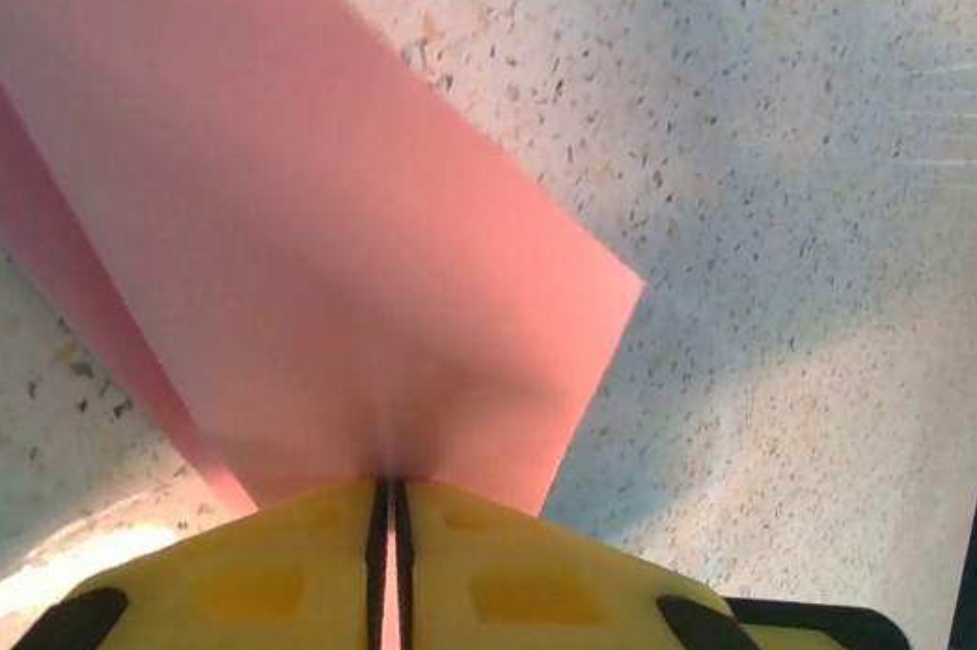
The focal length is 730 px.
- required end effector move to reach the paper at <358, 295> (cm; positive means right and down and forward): -0.5, -1.7, +2.6
